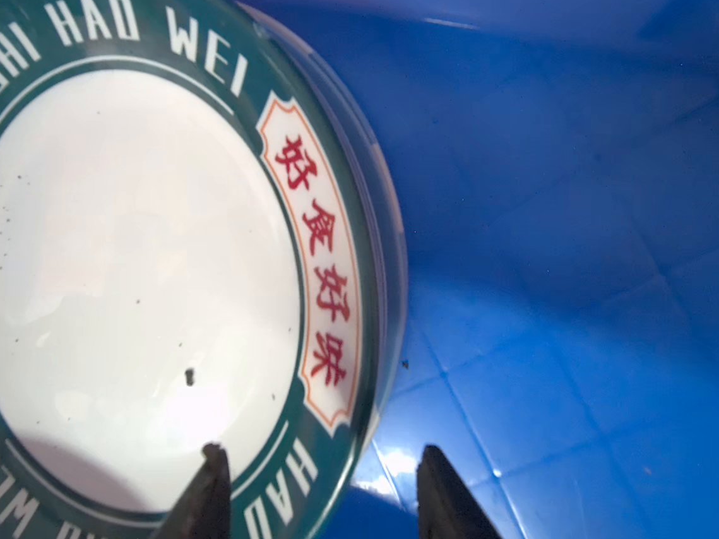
- on the wrist cam picture how far up or down is the lettered dark-rimmed plate at (127, 255) from where the fingers aim
- Up 0.010 m.
- Would you say the lettered dark-rimmed plate at (127, 255) is left or right of the gripper?
a. left
b. right
- a.
